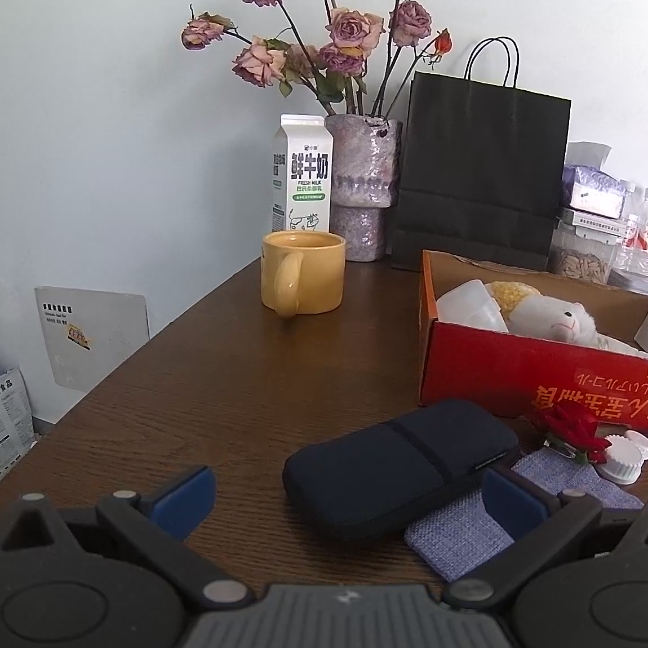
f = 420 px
Query: Estimate how far from the lens the yellow mug is. Round it. Say it as you would aloud.
Result: Forty-three centimetres
Query: Planning a pinch grasp on the yellow mug: how wide is it? Round it. Say it as you would aloud.
Result: Nine centimetres
Query: Distance from the yellow mug at pixel (x=303, y=264) to the black paper bag at pixel (x=485, y=150)? Round it. Say it as you would aloud.
Result: Thirty-seven centimetres
